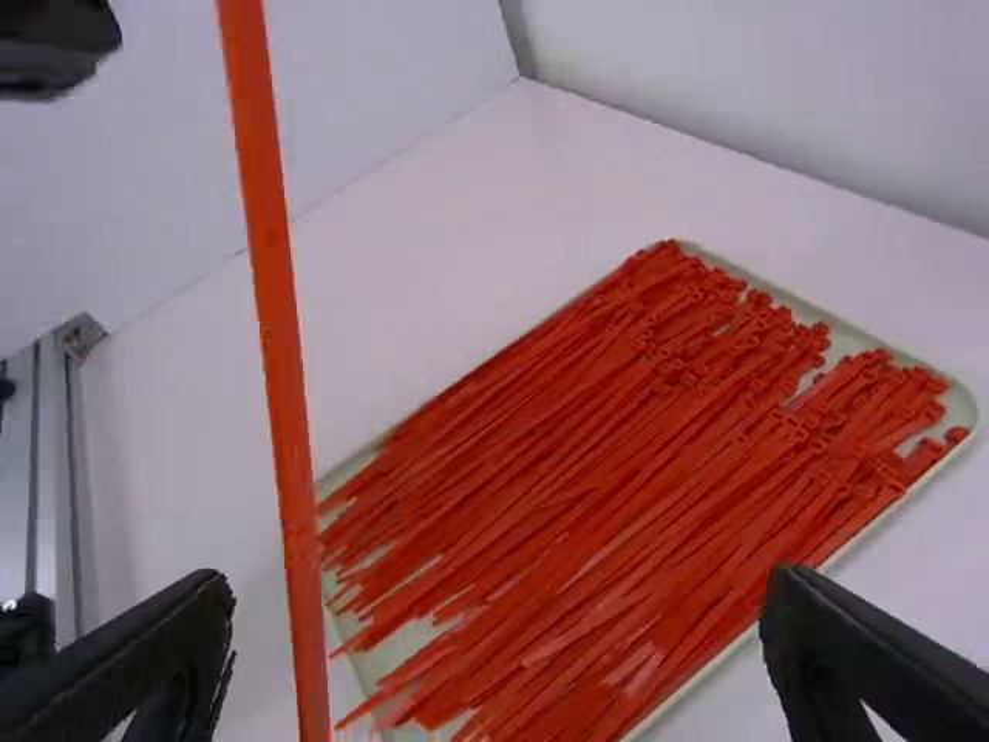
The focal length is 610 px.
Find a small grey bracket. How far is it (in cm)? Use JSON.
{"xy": [81, 333], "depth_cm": 68.6}
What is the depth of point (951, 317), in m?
0.386
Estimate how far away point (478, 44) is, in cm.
76.0
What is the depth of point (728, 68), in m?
0.549
